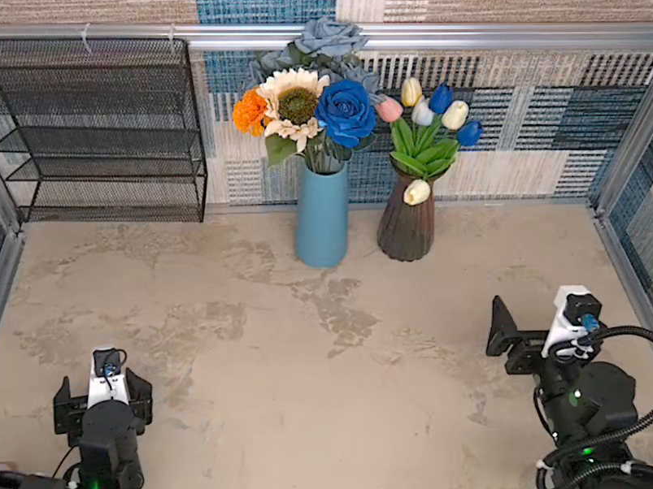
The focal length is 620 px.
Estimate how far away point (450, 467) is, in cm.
90.4
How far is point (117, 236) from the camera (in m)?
1.199
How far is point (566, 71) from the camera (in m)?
1.066
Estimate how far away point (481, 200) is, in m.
1.295
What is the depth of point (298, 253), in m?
1.155
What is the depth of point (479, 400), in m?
0.976
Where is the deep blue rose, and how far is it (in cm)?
(349, 110), 70.6 cm
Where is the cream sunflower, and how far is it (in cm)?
(293, 105), 78.0 cm
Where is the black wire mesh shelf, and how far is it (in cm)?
(92, 131), 113.0 cm
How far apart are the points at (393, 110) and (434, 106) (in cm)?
6.4
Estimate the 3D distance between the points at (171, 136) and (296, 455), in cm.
61.2
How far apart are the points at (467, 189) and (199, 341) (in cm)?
63.6
